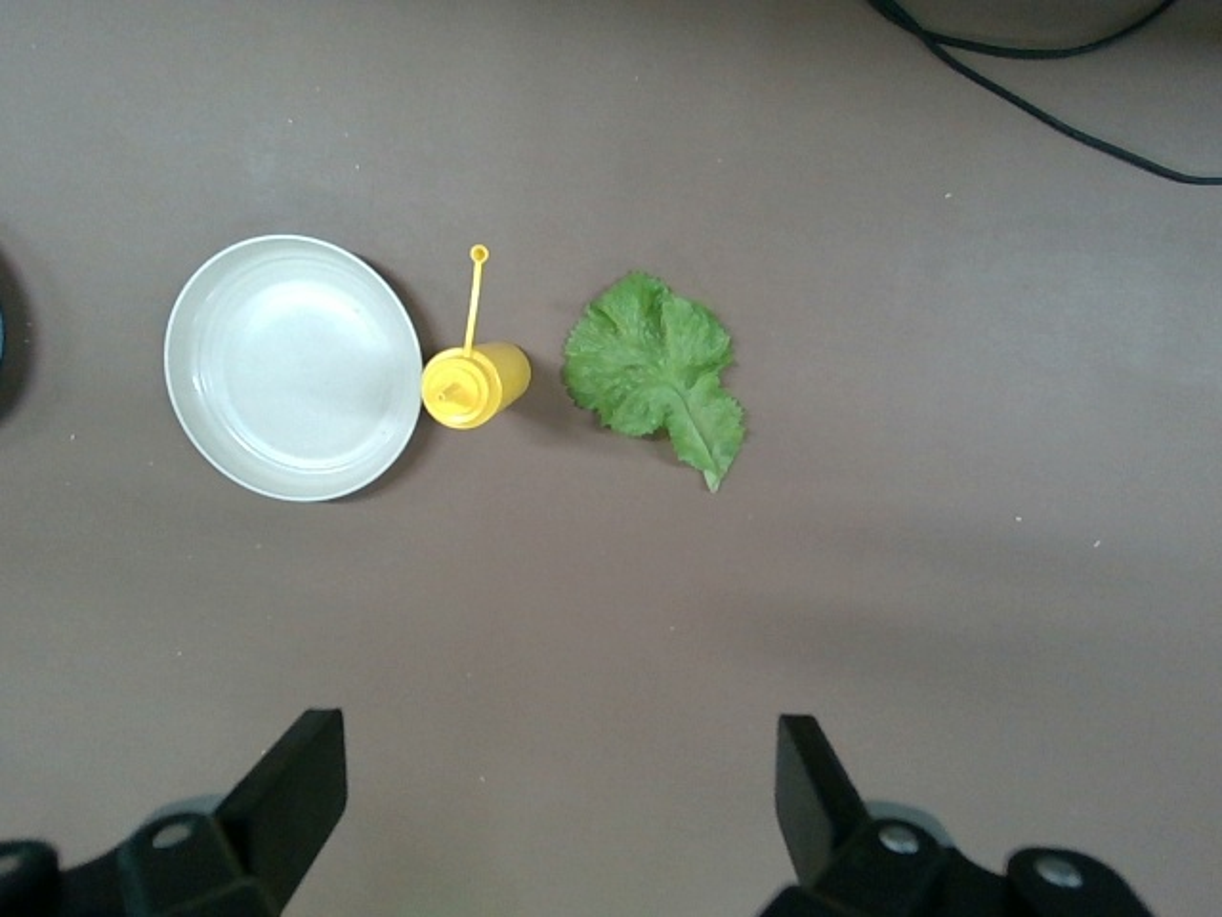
<question>Does a 0.07 m opening suffice to grasp the ruffled green lettuce leaf across its width? Format: JSON</question>
<answer>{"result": false}</answer>
<question>I want to know how far the beige-white plate is from the camera. In m, please. Format: JSON</question>
<answer>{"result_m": 0.568}</answer>
<question>Find the depth of the yellow squeeze bottle. In m, please. Format: JSON</question>
<answer>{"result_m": 0.417}</answer>
<question>For this image, determine the depth of the ruffled green lettuce leaf. In m, please. Format: JSON</question>
<answer>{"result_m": 0.550}</answer>
